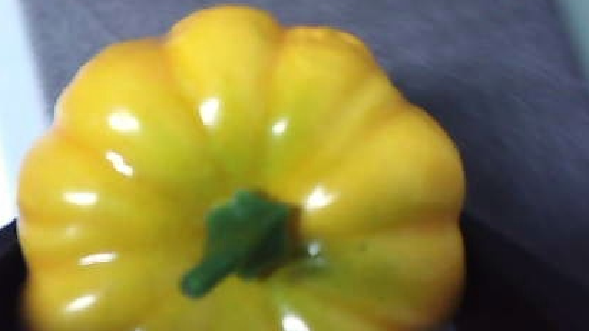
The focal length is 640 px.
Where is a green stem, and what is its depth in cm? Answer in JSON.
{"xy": [240, 240], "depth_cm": 8.6}
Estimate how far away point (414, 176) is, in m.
0.093
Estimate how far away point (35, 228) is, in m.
0.093
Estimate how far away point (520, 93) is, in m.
0.187
